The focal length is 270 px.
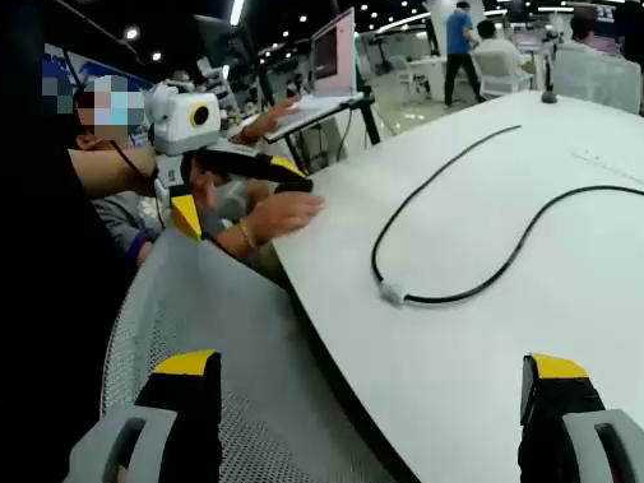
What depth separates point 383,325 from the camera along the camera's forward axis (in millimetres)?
273

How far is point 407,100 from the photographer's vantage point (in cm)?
402.7

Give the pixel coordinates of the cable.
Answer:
(531,227)

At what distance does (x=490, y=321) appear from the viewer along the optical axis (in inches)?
8.81

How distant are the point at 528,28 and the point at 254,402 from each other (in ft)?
13.451

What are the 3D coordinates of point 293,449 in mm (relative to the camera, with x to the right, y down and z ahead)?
(-32, 181, 184)

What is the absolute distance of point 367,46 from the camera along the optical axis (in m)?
4.751

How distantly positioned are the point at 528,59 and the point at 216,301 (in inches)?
148.71

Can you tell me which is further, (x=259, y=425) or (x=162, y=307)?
(x=162, y=307)

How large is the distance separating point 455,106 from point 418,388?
4018 mm

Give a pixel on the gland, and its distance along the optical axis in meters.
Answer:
[390,292], 0.290 meters

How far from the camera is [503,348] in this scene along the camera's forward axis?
7.74 inches

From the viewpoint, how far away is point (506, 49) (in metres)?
1.561

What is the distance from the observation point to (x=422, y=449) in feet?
0.517

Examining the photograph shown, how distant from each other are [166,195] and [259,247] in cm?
27.7

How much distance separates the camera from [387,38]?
453.7 centimetres

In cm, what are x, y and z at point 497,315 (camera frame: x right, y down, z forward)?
(17.6, 7.9, 22.5)

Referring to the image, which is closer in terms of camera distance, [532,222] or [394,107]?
[532,222]
